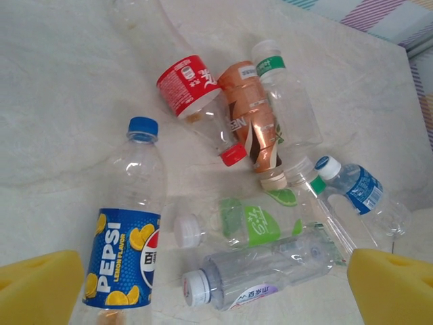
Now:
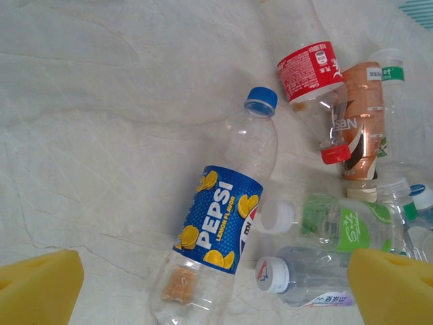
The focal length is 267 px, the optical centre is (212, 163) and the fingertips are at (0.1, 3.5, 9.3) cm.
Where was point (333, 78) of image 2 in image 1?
[205, 88]
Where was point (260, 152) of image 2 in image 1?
[145, 181]
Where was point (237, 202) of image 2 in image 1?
[128, 238]
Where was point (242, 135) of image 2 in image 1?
[126, 169]
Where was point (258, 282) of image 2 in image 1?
[185, 298]
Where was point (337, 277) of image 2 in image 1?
[252, 271]
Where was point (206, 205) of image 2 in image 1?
[100, 249]
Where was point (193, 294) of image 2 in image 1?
out of view
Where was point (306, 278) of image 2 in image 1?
[224, 282]
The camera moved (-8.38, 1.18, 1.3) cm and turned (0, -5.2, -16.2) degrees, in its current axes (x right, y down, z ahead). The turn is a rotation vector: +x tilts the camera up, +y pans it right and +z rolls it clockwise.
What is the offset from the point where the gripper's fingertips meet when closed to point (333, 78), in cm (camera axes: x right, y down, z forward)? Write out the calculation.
Same point in image 1: (205, 88)
Lens distortion: small
With the camera's turn undone = (205, 88) rotated by (0, 5.2, 16.2) degrees = (250, 92)
Shift in x = 250 - 333 = -83 px
Pixels from centre = 250 - 212 = 38 px
Depth = (focal length · move right - pixels from centre · move ahead) / shift = (267 · (-8.38) - 38 · 1.3) / (-83) = (-2237.46 - 49.4) / (-83) = -2286.86 / (-83) = 27.6 cm
Right of the camera ≈ 12.7 cm
Down from the camera ≈ -8.9 cm
Offset = (right, down, depth) - fingertips = (12.7, -8.9, 27.6) - (0.1, 3.5, 9.3) = (12.6, -12.4, 18.3) cm
Between the fingers? no
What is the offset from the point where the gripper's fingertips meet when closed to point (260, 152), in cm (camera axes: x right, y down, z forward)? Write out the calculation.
Same point in image 1: (145, 181)
Lens distortion: small
With the camera's turn undone = (145, 181) rotated by (0, 5.2, 16.2) degrees = (168, 165)
Shift in x = 168 - 260 = -92 px
Pixels from centre = 168 - 212 = -44 px
Depth = (focal length · move right - pixels from centre · move ahead) / shift = (267 · (-8.38) - (-44) · 1.3) / (-92) = (-2237.46 - (-57.2)) / (-92) = -2180.26 / (-92) = 23.7 cm
Right of the camera = (x - centre x) · depth / focal length = (260 - 212) · 23.7 / 267 = 4.3 cm
Down from the camera = (y - centre y) · depth / focal length = (152 - 163) · 23.7 / 267 = -1.0 cm
Offset = (right, down, depth) - fingertips = (4.3, -1.0, 23.7) - (0.1, 3.5, 9.3) = (4.2, -4.5, 14.4) cm
Between the fingers? no
